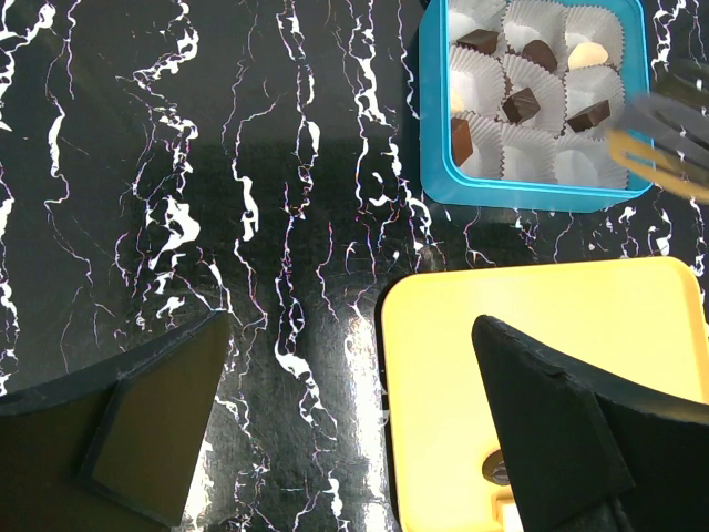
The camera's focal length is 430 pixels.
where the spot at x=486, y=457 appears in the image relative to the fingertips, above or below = below
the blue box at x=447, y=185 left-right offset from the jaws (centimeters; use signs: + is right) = 7.2
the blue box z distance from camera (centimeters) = 34.1
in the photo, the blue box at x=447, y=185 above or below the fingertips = above
